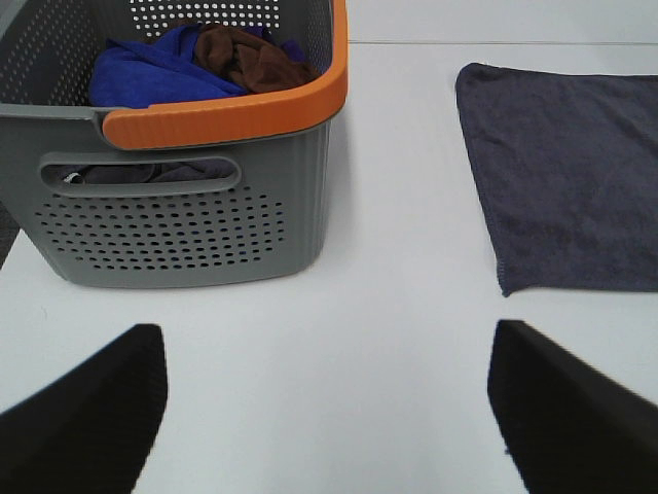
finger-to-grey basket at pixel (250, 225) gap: 26 centimeters
